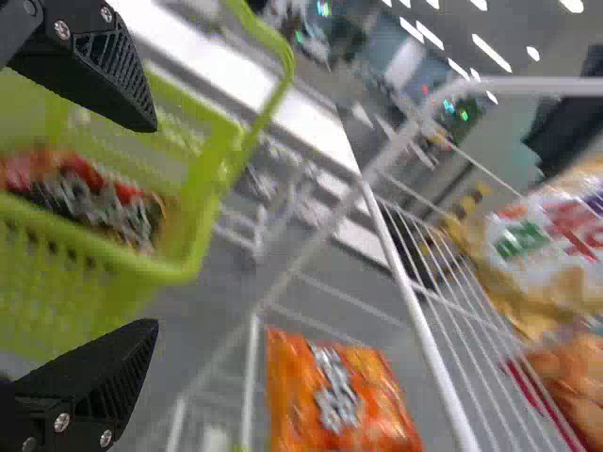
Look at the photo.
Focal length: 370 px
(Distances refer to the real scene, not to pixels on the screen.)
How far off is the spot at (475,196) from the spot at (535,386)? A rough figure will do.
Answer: Just about 108 inches.
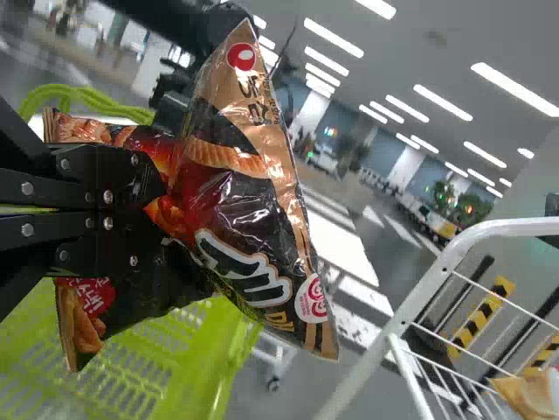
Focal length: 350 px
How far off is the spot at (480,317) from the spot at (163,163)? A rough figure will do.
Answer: Just about 118 inches.
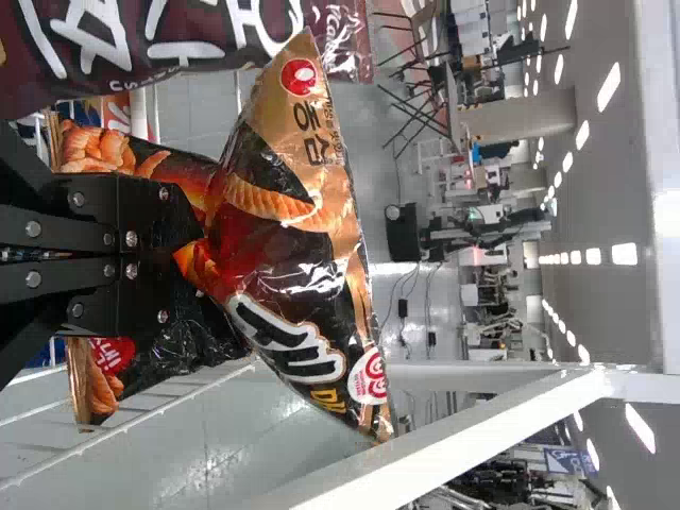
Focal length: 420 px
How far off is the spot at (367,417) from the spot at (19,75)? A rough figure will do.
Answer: Just about 10 inches.
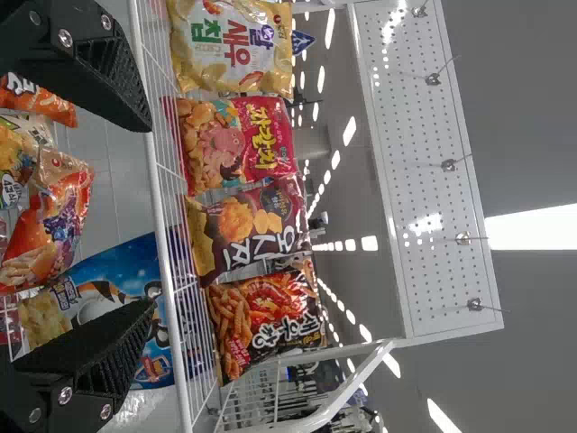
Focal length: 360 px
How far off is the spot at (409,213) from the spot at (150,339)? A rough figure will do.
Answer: Just about 20 inches.
